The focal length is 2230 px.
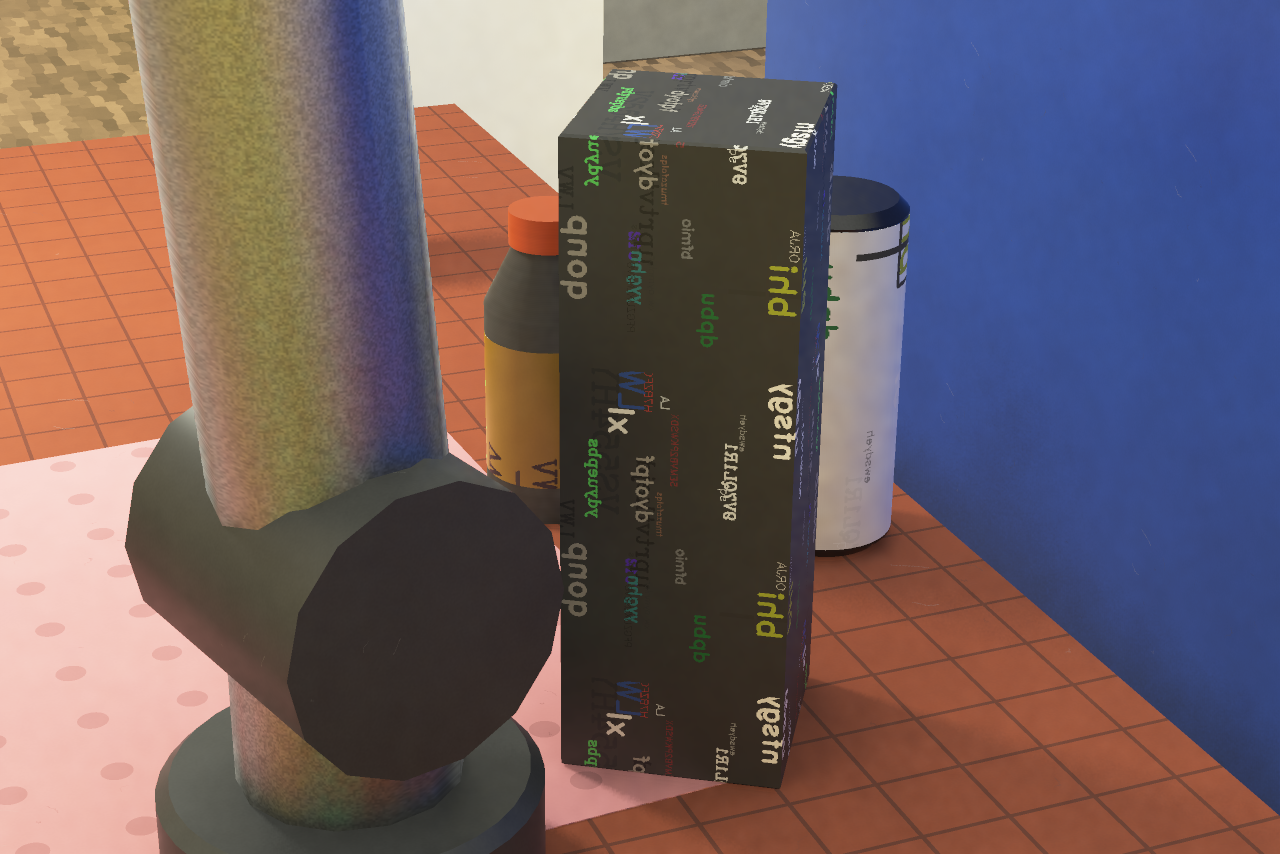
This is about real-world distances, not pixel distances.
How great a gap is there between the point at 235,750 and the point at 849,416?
27.8 centimetres

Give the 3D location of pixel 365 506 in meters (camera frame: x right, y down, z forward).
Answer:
(-0.068, 0.020, 0.557)

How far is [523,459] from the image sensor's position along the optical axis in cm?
84.4

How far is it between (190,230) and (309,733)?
0.425 ft

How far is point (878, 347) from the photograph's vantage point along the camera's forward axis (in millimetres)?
798

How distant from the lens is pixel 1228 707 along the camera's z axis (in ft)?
3.531

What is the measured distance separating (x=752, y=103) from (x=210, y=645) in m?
0.218

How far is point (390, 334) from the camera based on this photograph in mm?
554

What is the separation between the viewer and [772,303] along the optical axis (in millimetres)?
624

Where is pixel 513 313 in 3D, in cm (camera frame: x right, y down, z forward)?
(-4.7, -4.2, 82.3)

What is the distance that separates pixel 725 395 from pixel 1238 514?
48.3cm

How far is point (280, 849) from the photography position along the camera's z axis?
1.963 ft

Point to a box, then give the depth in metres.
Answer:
(691, 418), 0.644 metres

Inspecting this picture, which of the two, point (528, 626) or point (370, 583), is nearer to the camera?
point (370, 583)

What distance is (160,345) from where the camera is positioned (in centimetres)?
101.5

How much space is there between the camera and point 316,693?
1.837 feet

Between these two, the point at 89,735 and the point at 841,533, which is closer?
the point at 89,735
